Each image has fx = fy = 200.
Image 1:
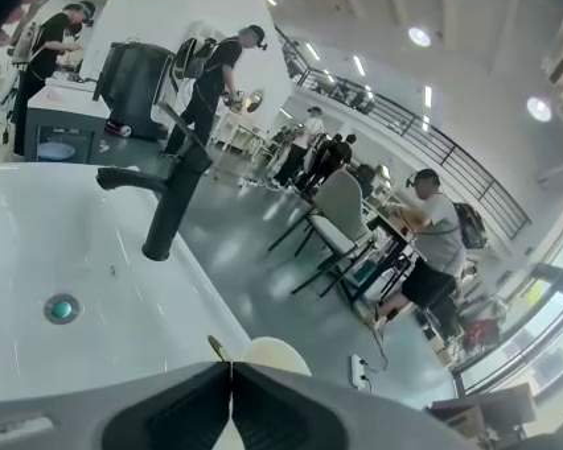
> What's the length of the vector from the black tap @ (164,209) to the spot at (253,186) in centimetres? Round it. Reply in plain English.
Going straight from the black tap @ (164,209) to the spot at (253,186) covers 284 cm.
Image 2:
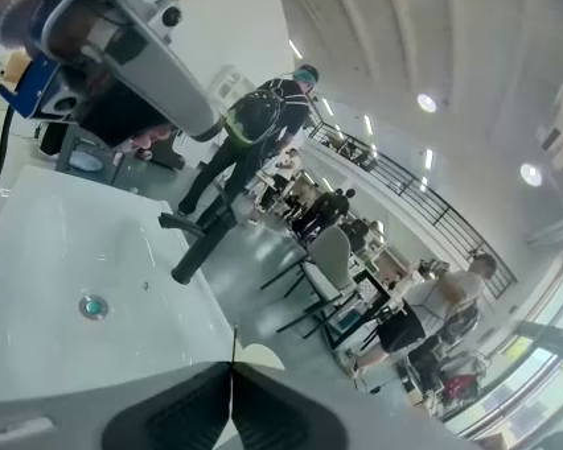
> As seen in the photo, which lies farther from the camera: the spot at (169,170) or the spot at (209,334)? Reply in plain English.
Out of the spot at (169,170) and the spot at (209,334), the one further from the camera is the spot at (169,170).
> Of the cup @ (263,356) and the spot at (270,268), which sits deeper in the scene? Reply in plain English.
Measured from the camera, the farther of the cup @ (263,356) and the spot at (270,268) is the spot at (270,268).
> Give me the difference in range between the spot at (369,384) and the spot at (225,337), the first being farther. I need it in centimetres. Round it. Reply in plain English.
Depth-wise, the spot at (369,384) exceeds the spot at (225,337) by 143 cm.
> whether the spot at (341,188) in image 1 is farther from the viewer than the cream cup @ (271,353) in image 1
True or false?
true
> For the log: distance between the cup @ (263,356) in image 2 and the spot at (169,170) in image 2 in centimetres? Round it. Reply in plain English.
Taking depth into account, the cup @ (263,356) in image 2 and the spot at (169,170) in image 2 are 272 cm apart.
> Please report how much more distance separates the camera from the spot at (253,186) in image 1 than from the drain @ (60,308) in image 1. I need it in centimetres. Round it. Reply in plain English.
Measured from the camera, the spot at (253,186) in image 1 sits behind the drain @ (60,308) in image 1 by 283 cm.
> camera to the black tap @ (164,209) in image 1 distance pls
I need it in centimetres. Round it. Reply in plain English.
The scene depth at the black tap @ (164,209) in image 1 is 23 cm.
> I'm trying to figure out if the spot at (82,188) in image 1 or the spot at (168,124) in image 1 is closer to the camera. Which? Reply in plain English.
Of the spot at (168,124) in image 1 and the spot at (82,188) in image 1, the one nearer the lens is the spot at (82,188) in image 1.
